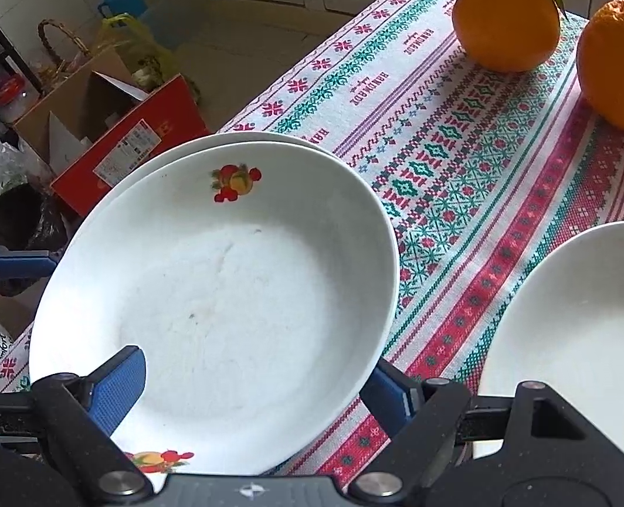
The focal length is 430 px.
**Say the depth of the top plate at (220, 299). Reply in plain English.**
The range from the camera to the top plate at (220, 299) is 0.185 metres.

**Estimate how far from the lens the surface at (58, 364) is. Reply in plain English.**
The estimated depth of the surface at (58, 364) from the camera is 0.167 metres.

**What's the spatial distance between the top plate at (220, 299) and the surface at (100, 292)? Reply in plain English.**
The surface at (100, 292) lies at a distance from the top plate at (220, 299) of about 0.061 metres.

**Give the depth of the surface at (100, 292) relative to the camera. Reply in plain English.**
The surface at (100, 292) is at a depth of 0.191 metres.

